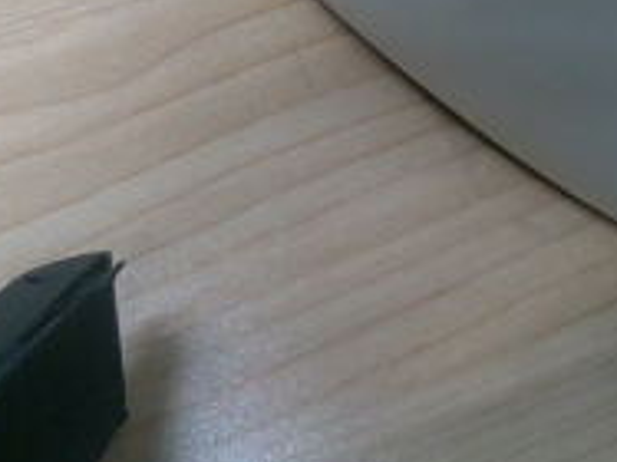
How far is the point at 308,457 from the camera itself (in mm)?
99

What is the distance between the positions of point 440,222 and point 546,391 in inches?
1.22

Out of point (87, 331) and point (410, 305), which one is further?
point (410, 305)

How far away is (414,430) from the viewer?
10.0cm

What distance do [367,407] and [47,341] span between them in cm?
4.8

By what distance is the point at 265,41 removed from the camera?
13.5cm

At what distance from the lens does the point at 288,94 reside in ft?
0.423

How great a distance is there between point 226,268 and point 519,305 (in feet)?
0.151

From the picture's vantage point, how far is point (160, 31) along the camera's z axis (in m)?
0.137

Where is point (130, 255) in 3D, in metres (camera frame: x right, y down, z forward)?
(-0.028, 0.004, 0.116)

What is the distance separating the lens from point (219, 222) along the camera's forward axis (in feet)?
0.386

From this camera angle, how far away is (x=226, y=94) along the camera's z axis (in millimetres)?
130

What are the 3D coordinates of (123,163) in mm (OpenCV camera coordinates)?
(-31, -11, 124)

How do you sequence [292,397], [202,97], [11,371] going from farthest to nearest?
[202,97], [292,397], [11,371]

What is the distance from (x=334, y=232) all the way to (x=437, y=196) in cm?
1.8

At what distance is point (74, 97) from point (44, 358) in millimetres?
70

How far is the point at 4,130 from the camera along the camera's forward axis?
12.8cm

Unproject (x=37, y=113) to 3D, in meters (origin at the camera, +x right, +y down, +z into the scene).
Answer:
(-0.048, -0.021, 0.129)

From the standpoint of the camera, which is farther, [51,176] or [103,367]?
[51,176]

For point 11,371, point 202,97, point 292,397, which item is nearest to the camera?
point 11,371

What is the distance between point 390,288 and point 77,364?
0.050 metres

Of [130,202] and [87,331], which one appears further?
[130,202]

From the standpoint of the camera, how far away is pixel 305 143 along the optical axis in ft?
0.406
